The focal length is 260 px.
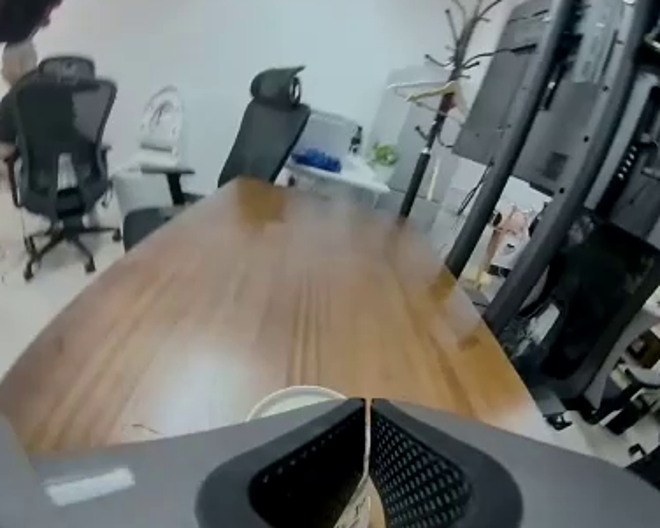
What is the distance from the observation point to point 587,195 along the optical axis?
281mm

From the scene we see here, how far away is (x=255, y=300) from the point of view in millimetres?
339

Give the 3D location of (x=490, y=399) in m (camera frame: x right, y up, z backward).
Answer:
(0.192, -0.167, -0.261)

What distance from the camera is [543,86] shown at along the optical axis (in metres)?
0.38

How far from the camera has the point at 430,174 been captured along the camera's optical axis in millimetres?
1631

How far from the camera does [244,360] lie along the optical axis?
0.26 metres

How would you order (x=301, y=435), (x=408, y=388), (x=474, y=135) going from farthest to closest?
(x=474, y=135) → (x=408, y=388) → (x=301, y=435)

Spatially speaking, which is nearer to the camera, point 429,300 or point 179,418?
point 179,418

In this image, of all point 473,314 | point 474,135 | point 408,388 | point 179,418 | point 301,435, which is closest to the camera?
point 301,435

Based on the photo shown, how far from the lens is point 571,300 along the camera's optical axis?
0.69 meters

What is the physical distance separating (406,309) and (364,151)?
1.96m

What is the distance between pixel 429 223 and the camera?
1859mm

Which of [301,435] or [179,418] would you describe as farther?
[179,418]

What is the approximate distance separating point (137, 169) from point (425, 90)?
1.89 meters

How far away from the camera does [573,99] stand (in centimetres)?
36.4

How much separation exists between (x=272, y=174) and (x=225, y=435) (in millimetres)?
950

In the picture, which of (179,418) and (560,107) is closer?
(179,418)

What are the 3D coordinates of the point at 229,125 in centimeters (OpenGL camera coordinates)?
(-82.9, 110.3, -198.3)

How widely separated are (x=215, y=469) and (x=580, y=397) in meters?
1.09

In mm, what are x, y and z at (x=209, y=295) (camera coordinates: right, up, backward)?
(-153, -39, -326)

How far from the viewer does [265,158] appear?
97.6 centimetres

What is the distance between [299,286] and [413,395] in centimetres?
21.8

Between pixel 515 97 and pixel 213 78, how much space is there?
2130 millimetres
